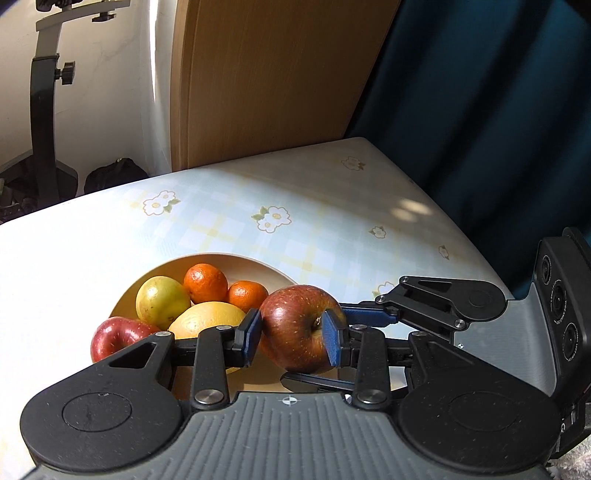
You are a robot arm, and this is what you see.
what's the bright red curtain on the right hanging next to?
The curtain is actually dark blue-teal, not red, and it hangs beside the table.

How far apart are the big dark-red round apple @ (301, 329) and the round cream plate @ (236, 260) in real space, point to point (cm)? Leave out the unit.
12.0

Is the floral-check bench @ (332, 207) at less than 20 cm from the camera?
no

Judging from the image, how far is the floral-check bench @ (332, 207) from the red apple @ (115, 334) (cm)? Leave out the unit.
30.0

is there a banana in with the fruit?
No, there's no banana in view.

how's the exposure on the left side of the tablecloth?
very bright, washed out

